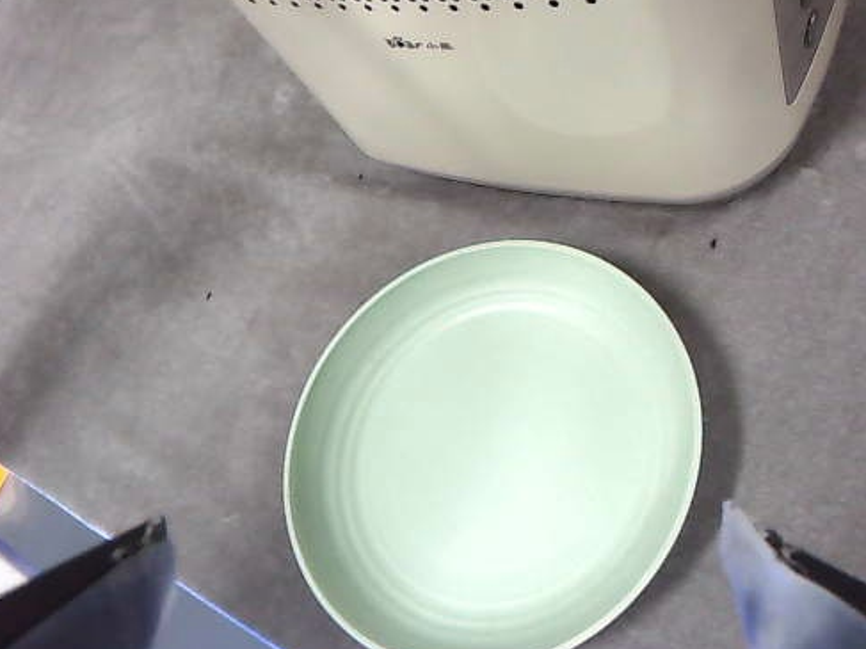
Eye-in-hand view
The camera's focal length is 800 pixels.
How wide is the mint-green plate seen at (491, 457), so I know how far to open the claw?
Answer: around 19.9 cm
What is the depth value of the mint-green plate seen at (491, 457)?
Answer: around 37.6 cm
